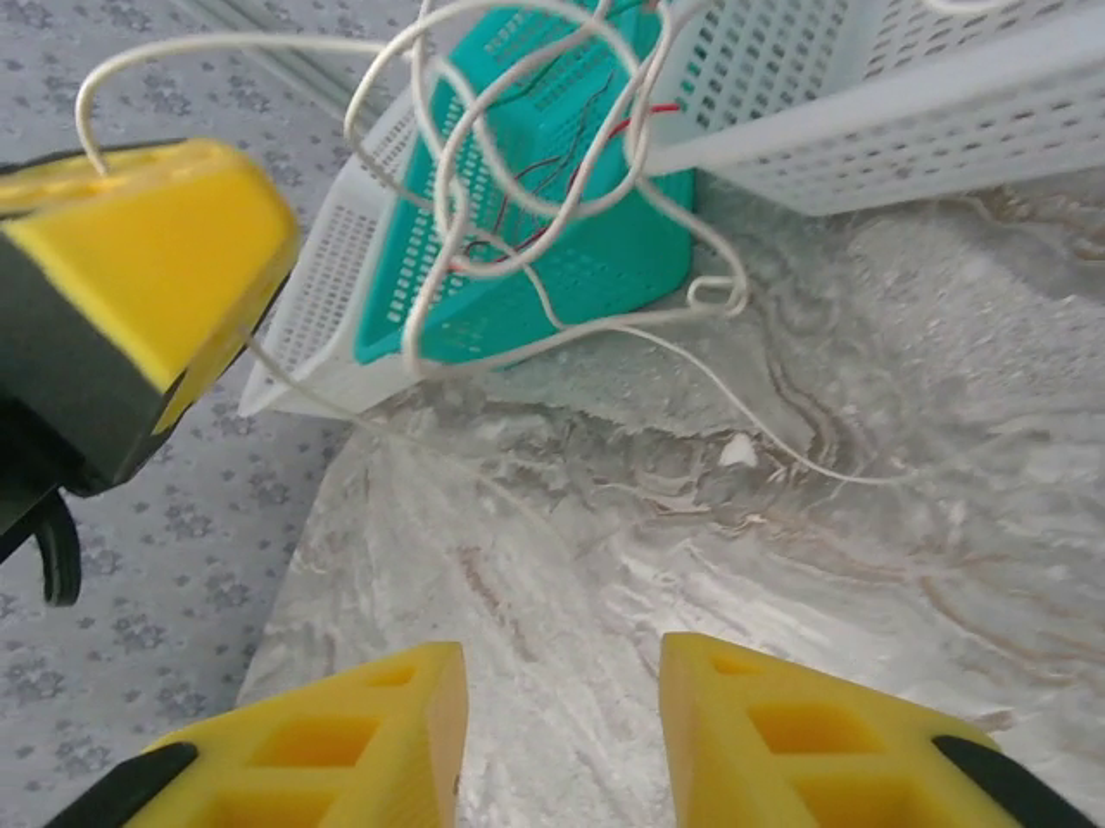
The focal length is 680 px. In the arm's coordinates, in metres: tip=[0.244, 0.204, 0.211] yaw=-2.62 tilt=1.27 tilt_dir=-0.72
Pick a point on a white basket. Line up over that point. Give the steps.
White basket: pixel (826, 104)
Going straight down, the gripper lands at: (1042, 815)
Gap right in the image ≈ 0.054 m (measured parallel to the ground, though from here the point appears left of the landing spot)
Gap up in the image ≈ 0.193 m
Image right, in the arm's axes = (cos(yaw), sin(yaw)) = (cos(-2.62), sin(-2.62)) = (-0.867, -0.498)
Image up, in the arm's axes = (-sin(yaw), cos(yaw)) = (0.498, -0.867)
Move = gap right × image right + gap up × image up = 0.054 × (-0.867, -0.498) + 0.193 × (0.498, -0.867) = (0.049, -0.194) m
Target = tip + move = (0.244, 0.204) + (0.049, -0.194) = (0.293, 0.010) m
Length of the move = √(0.049² + (-0.194)²) = 0.200 m
Lined up to begin with (within 0.02 m)? 0.200 ≥ 0.02, so no
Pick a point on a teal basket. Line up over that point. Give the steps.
Teal basket: pixel (615, 259)
Going straight down, the gripper lands at: (1042, 815)
Gap right in the image ≈ -0.076 m
Gap up in the image ≈ 0.267 m
Image right, in the arm's axes = (cos(yaw), sin(yaw)) = (cos(-2.62), sin(-2.62)) = (-0.867, -0.498)
Image up, in the arm's axes = (-sin(yaw), cos(yaw)) = (0.498, -0.867)
Move = gap right × image right + gap up × image up = -0.076 × (-0.867, -0.498) + 0.267 × (0.498, -0.867) = (0.199, -0.194) m
Target = tip + move = (0.244, 0.204) + (0.199, -0.194) = (0.443, 0.010) m
Length of the move = √(0.199² + (-0.194)²) = 0.278 m
Lined up to begin with (within 0.02 m)? 0.278 ≥ 0.02, so no
